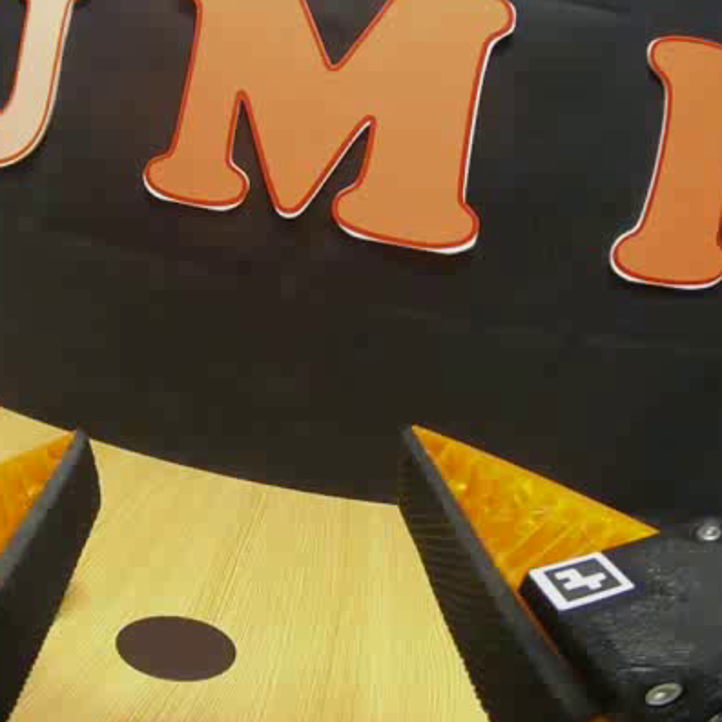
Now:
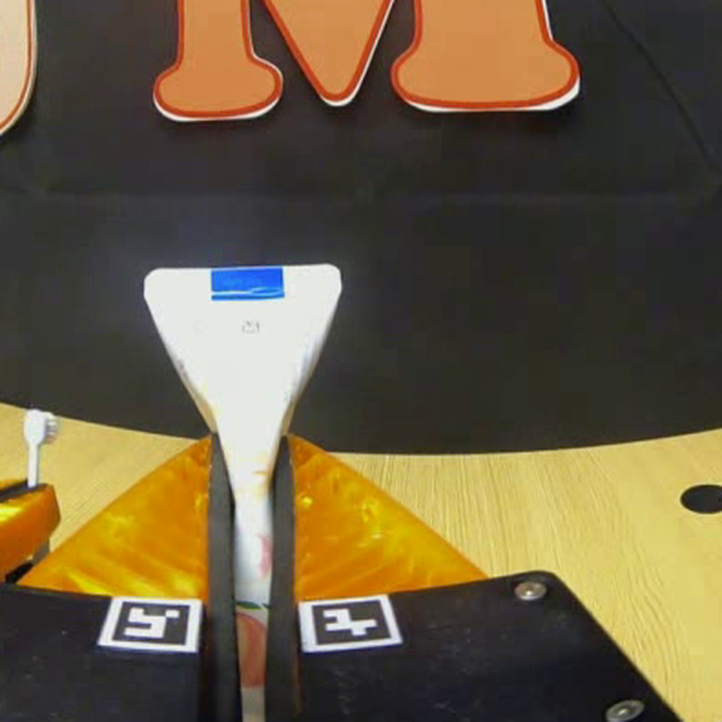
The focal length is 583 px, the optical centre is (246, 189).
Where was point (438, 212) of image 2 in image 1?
[340, 309]
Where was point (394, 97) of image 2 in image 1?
[331, 219]
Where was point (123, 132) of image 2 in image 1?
[110, 191]
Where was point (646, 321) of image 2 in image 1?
[488, 421]
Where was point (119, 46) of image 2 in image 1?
[124, 124]
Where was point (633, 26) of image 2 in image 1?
[535, 198]
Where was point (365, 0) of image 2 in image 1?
[328, 140]
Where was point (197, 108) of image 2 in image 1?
[176, 192]
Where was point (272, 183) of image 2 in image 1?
[219, 260]
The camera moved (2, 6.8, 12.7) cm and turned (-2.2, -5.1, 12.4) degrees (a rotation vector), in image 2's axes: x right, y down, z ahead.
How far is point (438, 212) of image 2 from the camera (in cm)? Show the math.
In image 1: (340, 309)
Lens distortion: too large to triangulate
Depth ≈ 45.0 cm
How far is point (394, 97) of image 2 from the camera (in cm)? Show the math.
In image 1: (331, 219)
Lens distortion: too large to triangulate
Depth ≈ 44.1 cm
